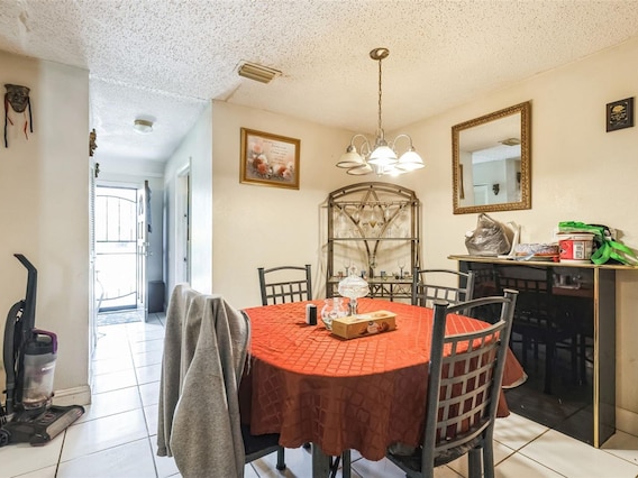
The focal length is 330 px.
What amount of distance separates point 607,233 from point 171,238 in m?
4.86

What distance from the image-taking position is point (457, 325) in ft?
5.45

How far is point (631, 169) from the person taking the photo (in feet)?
6.49

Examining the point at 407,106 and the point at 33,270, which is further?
the point at 407,106

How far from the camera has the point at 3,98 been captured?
84.6 inches

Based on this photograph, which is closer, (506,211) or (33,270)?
(33,270)

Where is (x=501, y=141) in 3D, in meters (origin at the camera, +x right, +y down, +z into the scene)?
(1.50, -0.80, 2.66)

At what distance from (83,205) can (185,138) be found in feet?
5.97

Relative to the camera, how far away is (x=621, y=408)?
79.8 inches

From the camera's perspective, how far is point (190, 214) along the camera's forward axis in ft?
12.0

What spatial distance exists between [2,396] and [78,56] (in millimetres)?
2300

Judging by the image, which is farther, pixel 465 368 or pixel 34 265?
pixel 34 265

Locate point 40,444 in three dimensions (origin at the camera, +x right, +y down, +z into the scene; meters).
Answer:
(-1.59, 1.18, 1.89)

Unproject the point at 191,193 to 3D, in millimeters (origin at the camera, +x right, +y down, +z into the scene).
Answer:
(-1399, -499, 3602)

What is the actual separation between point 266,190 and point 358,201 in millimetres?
1060

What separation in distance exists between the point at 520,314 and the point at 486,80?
1.77 metres

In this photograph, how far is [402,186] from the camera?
3.55 metres

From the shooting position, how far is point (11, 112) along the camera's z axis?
2165mm

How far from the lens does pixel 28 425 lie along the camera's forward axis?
1.94m

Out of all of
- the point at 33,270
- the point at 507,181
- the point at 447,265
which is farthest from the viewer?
the point at 447,265

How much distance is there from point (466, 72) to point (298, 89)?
130cm

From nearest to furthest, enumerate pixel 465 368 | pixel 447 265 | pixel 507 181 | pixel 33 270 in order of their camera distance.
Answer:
1. pixel 465 368
2. pixel 33 270
3. pixel 507 181
4. pixel 447 265

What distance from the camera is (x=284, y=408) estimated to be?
1.09 m
